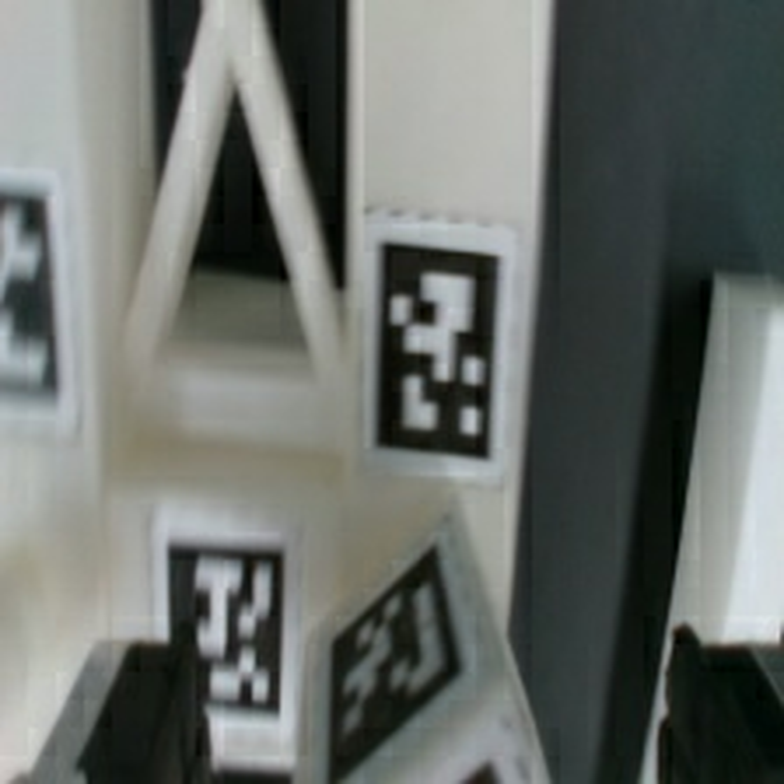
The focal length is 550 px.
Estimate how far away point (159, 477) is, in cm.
9.5
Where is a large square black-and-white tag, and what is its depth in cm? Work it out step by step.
Location: (435, 302)
Edges: (364, 343), (507, 349)
Span in the image = √((507 - 364)² + (349 - 343)²) = 143 px
Real span ≈ 2.4 cm
Distance from the camera = focal length · real span / span in the image = 550 · 2.4 / 143 = 9.2 cm
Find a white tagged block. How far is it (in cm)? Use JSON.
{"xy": [421, 666], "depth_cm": 7.5}
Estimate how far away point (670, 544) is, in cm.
21.4
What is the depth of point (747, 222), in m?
0.194
